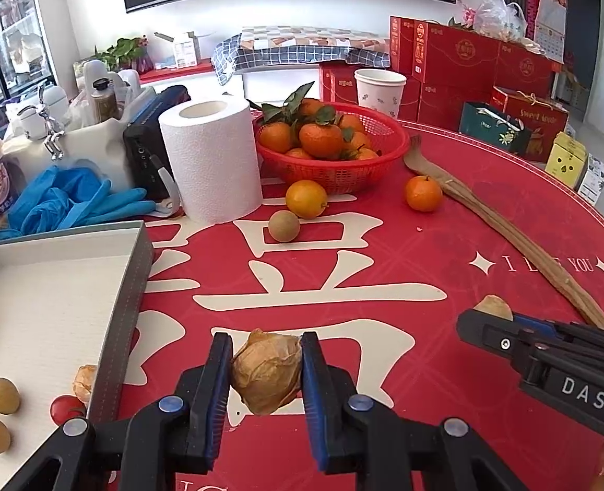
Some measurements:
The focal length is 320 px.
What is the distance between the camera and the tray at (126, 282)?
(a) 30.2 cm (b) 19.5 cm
(b)
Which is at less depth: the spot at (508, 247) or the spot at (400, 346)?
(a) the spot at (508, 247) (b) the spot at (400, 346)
(b)
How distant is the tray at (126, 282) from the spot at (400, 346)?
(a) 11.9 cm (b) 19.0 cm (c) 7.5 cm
(b)
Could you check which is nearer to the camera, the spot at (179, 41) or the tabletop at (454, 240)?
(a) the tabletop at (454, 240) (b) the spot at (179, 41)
(a)
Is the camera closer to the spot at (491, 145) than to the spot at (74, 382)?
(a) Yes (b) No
(b)
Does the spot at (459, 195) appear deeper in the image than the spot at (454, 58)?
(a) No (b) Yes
(a)
